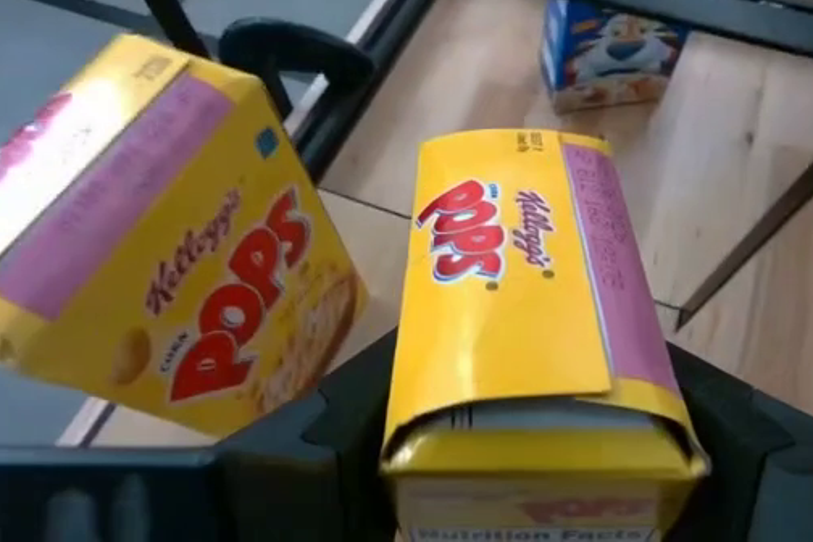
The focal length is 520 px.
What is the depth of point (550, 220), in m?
0.084
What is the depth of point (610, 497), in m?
0.068
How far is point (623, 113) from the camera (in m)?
0.328
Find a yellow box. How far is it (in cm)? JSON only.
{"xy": [162, 291], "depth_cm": 10.9}
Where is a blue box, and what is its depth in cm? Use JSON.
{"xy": [610, 50], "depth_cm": 28.9}
